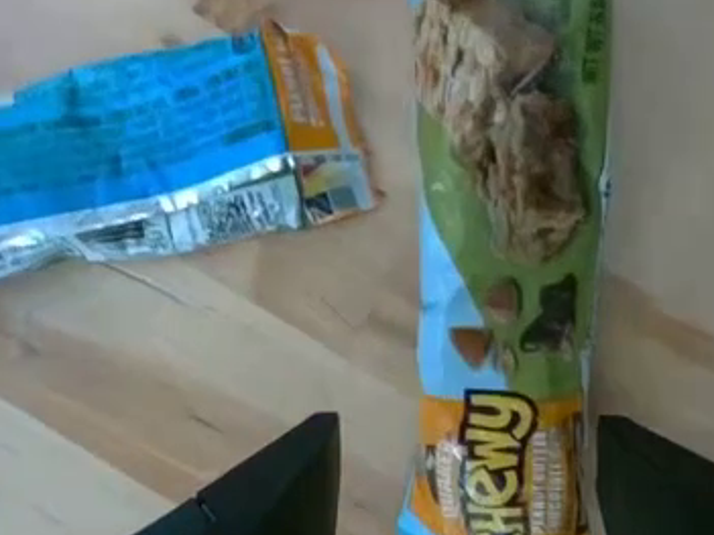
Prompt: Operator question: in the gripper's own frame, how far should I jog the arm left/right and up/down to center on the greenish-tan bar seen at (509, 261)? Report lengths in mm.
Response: right 7, up 27

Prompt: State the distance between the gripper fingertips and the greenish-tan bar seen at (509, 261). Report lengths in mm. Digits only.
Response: 32

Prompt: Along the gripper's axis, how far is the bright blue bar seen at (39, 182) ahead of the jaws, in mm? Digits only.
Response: 24

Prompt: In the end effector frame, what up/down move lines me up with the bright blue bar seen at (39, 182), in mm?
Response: up 40

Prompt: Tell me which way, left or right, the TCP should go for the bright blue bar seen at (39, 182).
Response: left

